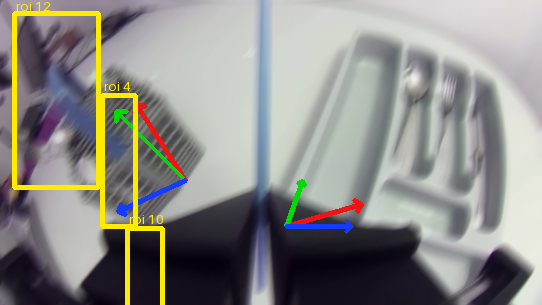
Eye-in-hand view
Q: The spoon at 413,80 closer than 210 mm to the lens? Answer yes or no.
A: No.
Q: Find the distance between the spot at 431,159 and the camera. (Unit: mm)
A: Approx. 210 mm.
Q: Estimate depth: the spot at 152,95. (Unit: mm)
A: Approx. 215 mm.
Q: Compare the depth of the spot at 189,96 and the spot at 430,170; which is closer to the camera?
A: The spot at 430,170.
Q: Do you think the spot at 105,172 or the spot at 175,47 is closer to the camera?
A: The spot at 105,172.
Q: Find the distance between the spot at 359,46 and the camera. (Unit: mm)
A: Approx. 319 mm.
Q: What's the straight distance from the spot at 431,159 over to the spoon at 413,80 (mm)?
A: Approx. 148 mm.
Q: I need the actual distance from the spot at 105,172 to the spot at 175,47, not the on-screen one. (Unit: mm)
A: Approx. 431 mm.
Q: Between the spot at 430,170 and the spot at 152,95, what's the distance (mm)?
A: Approx. 324 mm.
